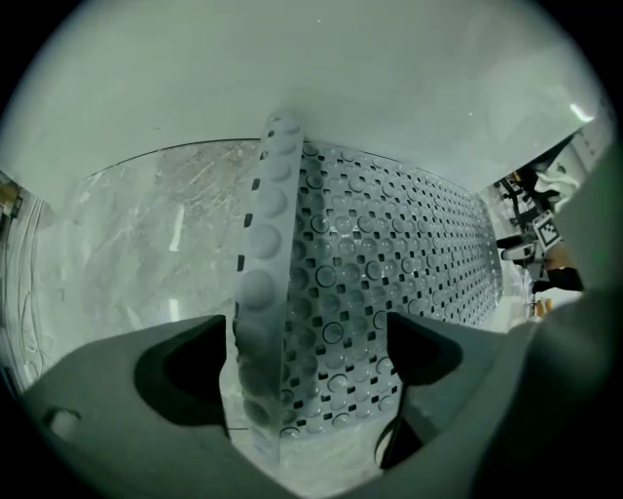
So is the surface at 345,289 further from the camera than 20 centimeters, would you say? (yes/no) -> No
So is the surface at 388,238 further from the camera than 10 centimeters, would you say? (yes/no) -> Yes
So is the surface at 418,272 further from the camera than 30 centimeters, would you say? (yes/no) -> No
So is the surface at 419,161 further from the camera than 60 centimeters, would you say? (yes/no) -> No
